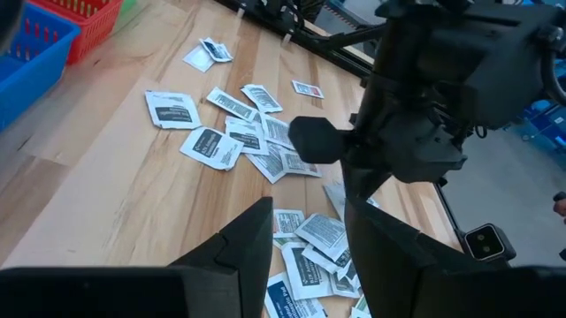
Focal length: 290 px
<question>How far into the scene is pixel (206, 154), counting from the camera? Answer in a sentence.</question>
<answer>I'd say 0.302 meters.</answer>
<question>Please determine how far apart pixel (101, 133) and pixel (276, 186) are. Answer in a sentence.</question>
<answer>The distance is about 0.179 meters.</answer>
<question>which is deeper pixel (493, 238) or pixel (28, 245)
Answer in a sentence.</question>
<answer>I think pixel (493, 238).</answer>
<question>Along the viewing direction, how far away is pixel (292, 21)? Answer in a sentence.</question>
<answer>Pixel (292, 21) sits about 0.612 meters away.</answer>
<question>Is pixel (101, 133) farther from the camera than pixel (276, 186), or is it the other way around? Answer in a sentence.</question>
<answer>My answer is pixel (276, 186).</answer>
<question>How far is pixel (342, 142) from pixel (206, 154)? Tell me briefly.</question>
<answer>Somewhere around 0.141 meters.</answer>
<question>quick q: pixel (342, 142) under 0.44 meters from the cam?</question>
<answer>yes</answer>
